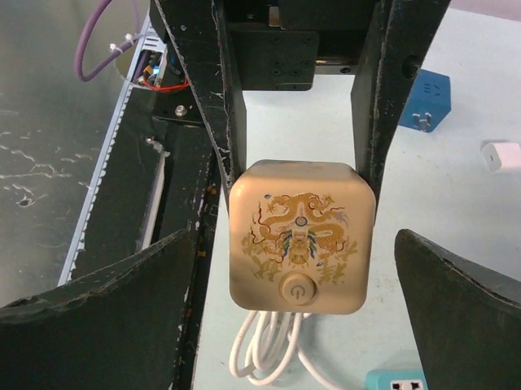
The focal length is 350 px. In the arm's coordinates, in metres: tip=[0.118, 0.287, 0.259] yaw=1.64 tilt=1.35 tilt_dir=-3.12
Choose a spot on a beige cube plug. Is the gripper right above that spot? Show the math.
Beige cube plug: at (301, 203)
Going straight down, the gripper lands at: (291, 237)
Error right in the image ~ 0.000 m
Error up in the image ~ 0.005 m
Image right, in the arm's axes = (cos(yaw), sin(yaw)) = (cos(1.64), sin(1.64)) = (-0.069, 0.998)
Image up, in the arm's axes = (-sin(yaw), cos(yaw)) = (-0.998, -0.069)
Move = error right * image right + error up * image up = 0.000 * (-0.069, 0.998) + 0.005 * (-0.998, -0.069) = (-0.005, 0.000) m
Goal = tip + move = (0.118, 0.287) + (-0.005, 0.000) = (0.113, 0.287) m
Distance to move = sqrt((-0.005)**2 + 0.000**2) = 0.005 m
Lined up (within 0.02 m)? 0.005 < 0.02, so yes
